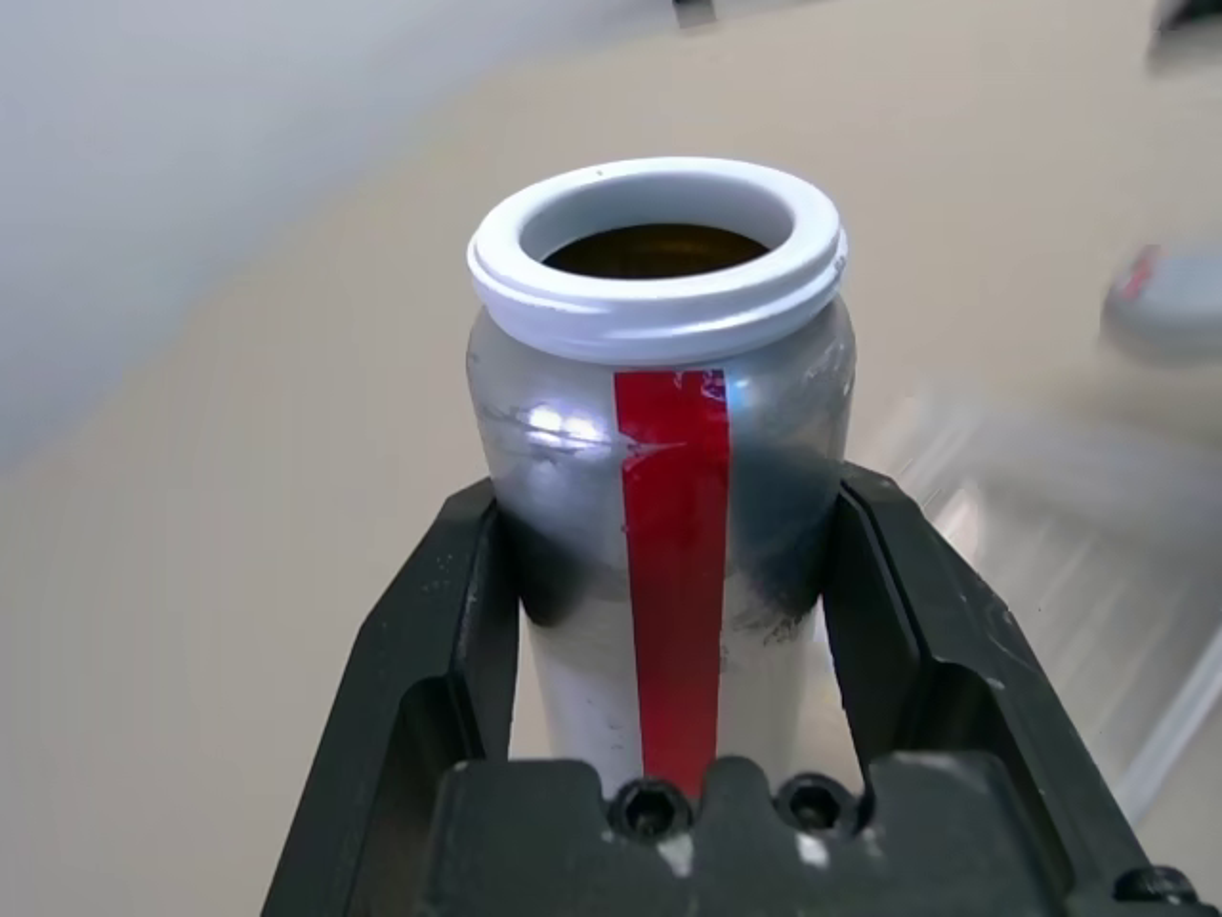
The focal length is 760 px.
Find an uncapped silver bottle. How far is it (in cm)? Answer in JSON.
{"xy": [659, 480], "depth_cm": 8.2}
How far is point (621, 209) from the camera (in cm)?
10.0
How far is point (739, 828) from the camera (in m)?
0.057
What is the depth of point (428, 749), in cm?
7.8
